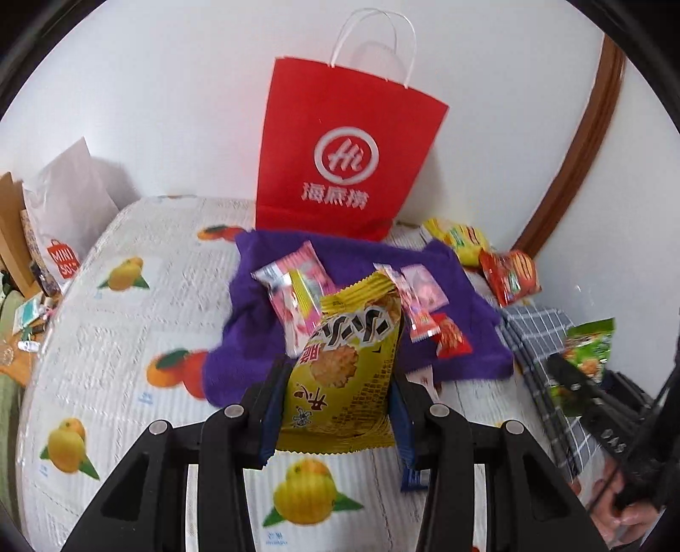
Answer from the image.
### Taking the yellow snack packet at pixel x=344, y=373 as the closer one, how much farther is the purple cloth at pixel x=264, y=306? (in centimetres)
17.8

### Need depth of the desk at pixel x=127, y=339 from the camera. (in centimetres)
21.8

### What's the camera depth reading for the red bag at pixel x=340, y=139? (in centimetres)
28.8

